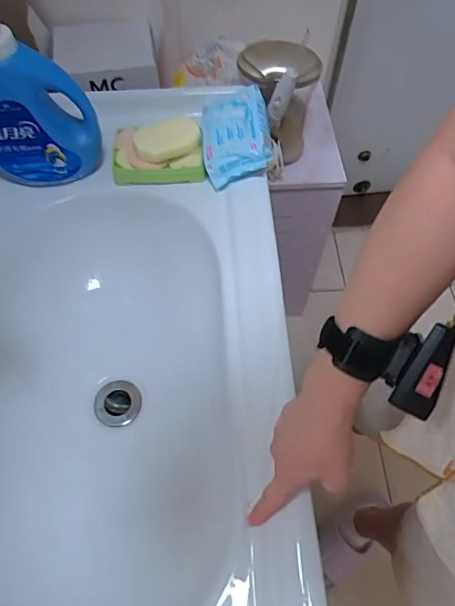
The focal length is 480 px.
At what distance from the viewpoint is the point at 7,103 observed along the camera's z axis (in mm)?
535

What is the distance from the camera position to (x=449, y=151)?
29.2cm

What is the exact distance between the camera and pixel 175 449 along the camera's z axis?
0.62 m

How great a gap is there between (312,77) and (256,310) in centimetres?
37.1

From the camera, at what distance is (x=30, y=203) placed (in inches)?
25.50

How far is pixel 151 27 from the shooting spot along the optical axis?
2.770 ft

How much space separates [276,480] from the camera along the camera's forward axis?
43.2 cm

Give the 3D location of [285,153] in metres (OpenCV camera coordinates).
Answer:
(0.102, -0.267, 0.848)

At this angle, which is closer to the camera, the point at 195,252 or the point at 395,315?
the point at 395,315

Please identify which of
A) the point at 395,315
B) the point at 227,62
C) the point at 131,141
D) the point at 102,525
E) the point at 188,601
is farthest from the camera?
the point at 227,62

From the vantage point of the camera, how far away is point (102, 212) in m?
0.66

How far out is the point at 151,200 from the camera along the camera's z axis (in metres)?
0.66

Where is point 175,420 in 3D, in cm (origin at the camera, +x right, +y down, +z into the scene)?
(-6.8, 15.3, 63.9)

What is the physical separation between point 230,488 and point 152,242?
13.28 inches

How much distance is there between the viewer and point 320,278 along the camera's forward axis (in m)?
1.39

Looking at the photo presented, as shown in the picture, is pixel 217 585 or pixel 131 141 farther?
pixel 131 141

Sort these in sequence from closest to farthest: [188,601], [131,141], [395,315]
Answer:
[395,315] → [188,601] → [131,141]

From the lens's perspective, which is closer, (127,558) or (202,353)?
(127,558)

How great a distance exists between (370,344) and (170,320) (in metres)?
0.38

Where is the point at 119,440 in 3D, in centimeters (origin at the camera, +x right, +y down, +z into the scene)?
(-13.7, 17.2, 61.6)

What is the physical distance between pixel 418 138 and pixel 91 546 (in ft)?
4.10

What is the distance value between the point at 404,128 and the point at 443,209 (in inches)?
43.12

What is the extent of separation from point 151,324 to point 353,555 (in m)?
0.69
